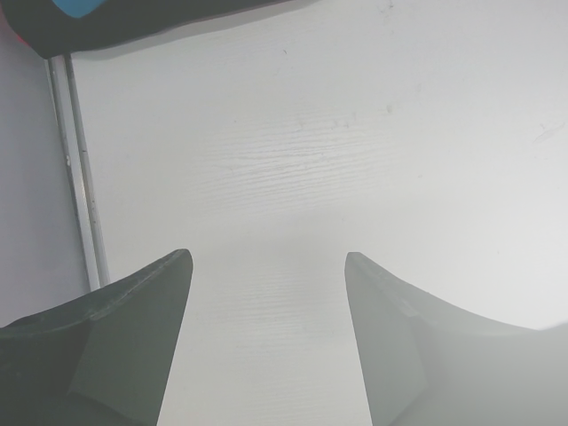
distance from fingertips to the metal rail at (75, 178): 0.281 m
